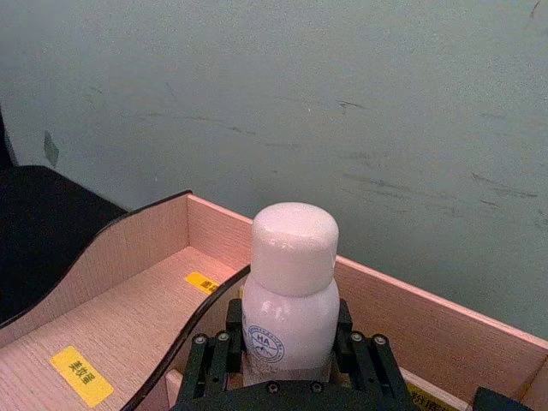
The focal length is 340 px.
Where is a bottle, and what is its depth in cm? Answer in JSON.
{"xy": [291, 292], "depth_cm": 12.2}
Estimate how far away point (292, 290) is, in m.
0.12
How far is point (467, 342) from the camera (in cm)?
18.9
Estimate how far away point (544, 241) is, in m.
0.23
